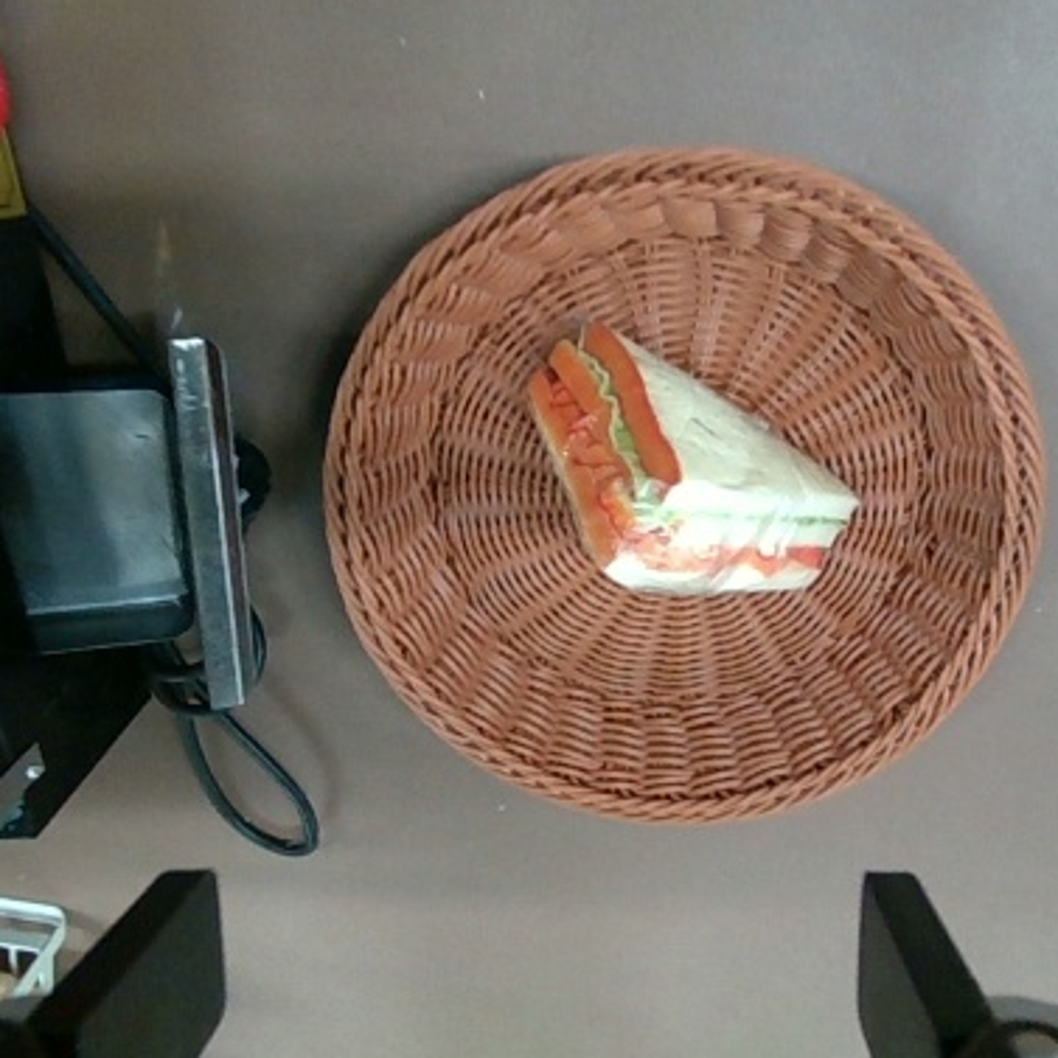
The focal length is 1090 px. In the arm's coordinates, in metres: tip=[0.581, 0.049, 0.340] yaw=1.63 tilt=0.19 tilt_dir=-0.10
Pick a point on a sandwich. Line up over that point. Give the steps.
Sandwich: pixel (680, 478)
Going straight down, the gripper lands at: (611, 457)
Offset right in the image ≈ 0.023 m
Offset up in the image ≈ 0.002 m
Image right, in the arm's axes = (cos(yaw), sin(yaw)) = (cos(1.63), sin(1.63)) = (-0.059, 0.998)
Image up, in the arm's axes = (-sin(yaw), cos(yaw)) = (-0.998, -0.059)
Move = offset right · image right + offset up · image up = 0.023 · (-0.059, 0.998) + 0.002 · (-0.998, -0.059) = (-0.003, 0.023) m
Goal = tip + move = (0.581, 0.049) + (-0.003, 0.023) = (0.578, 0.072) m
Distance to move = √((-0.003)² + 0.023²) = 0.023 m
Lined up to begin with (within 0.02 m)? 0.023 ≥ 0.02, so no
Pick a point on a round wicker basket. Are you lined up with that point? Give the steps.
Round wicker basket: pixel (461, 329)
Going straight down, the gripper lands at: (611, 457)
Offset right in the image ≈ -0.064 m
Offset up in the image ≈ 0.033 m
Image right, in the arm's axes = (cos(yaw), sin(yaw)) = (cos(1.63), sin(1.63)) = (-0.059, 0.998)
Image up, in the arm's axes = (-sin(yaw), cos(yaw)) = (-0.998, -0.059)
Move = offset right · image right + offset up · image up = -0.064 · (-0.059, 0.998) + 0.033 · (-0.998, -0.059) = (-0.029, -0.066) m
Goal = tip + move = (0.581, 0.049) + (-0.029, -0.066) = (0.552, -0.017) m
Distance to move = √((-0.029)² + (-0.066)²) = 0.072 m
Lined up (within 0.02 m)? 0.072 ≥ 0.02, so no
